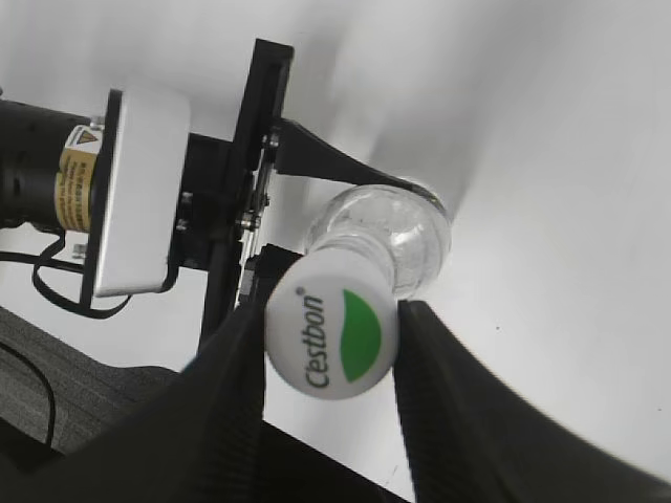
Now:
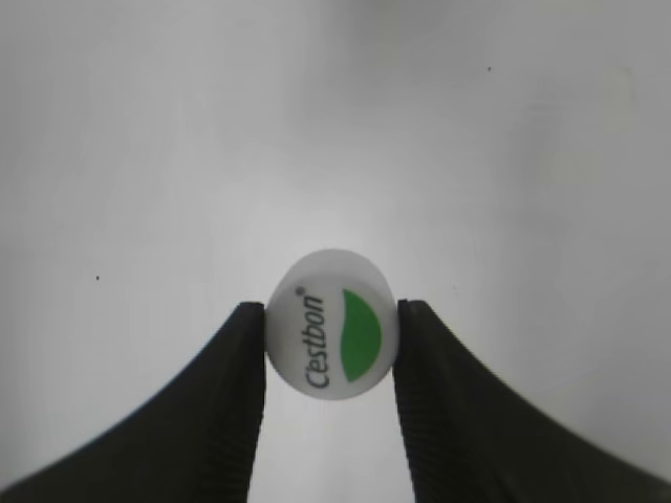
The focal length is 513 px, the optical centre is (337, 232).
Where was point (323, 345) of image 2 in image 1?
moved
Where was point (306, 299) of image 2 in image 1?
moved
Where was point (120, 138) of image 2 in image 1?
[570, 241]
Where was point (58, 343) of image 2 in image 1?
hidden
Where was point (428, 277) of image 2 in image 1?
out of view
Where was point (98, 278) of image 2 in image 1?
[498, 329]
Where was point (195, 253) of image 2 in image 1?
[586, 340]
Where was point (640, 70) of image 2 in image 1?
out of view
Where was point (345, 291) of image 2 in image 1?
moved
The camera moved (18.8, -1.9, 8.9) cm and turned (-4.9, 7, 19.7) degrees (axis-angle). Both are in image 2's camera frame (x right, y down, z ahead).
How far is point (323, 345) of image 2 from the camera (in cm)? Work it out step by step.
In image 1: it moved, so can't triangulate
Depth ≈ 11.9 cm
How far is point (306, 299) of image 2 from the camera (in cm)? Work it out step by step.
In image 1: it moved, so can't triangulate
Depth ≈ 12.0 cm
